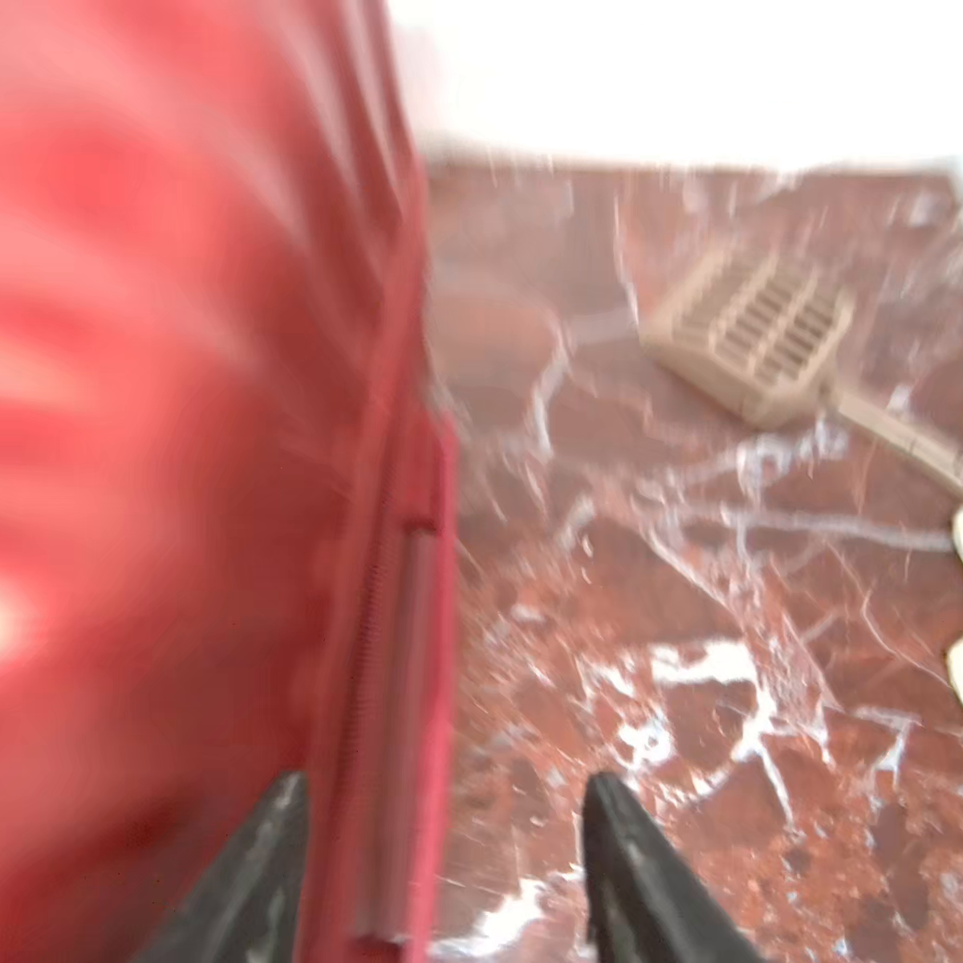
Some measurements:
Tell me whether the tan slotted scoop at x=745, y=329 is above or below the gripper axis in the wrist view, and how far.
=> Up 0.9 inches
Which side would I find the tan slotted scoop on relative to my fingers, left or right?
=> Right
The tan slotted scoop — depth?
=> 12.4 inches
